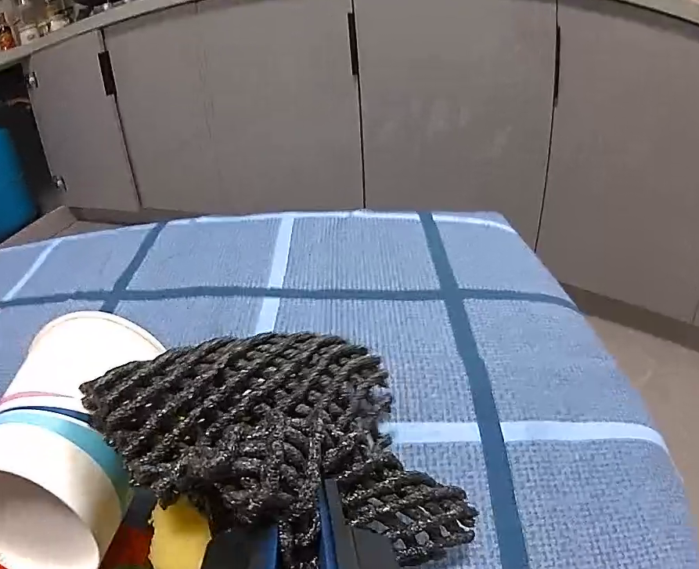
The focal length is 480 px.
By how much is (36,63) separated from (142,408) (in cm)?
184.6

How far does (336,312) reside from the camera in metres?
0.270

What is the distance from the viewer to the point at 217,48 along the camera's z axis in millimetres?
1119

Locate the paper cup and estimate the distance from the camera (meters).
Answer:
(47, 472), 0.099 meters

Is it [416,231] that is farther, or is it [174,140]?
[174,140]

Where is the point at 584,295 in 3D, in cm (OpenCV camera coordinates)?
(55.9, 0.5, 106.0)

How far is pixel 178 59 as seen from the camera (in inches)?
46.34

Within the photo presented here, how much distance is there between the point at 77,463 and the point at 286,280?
0.655 ft

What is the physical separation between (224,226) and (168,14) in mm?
1090

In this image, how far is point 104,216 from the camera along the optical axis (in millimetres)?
1663

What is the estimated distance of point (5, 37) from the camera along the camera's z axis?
1599 mm

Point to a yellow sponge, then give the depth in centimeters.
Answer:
(177, 536), 11.2 centimeters

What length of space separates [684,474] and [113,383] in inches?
37.45

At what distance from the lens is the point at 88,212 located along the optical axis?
1.695 m

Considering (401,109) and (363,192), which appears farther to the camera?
(363,192)

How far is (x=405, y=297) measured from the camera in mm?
282

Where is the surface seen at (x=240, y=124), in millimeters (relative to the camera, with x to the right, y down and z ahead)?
(-275, -435, 1223)

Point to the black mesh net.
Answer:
(243, 426)

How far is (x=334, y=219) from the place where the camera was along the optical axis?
36.5 cm
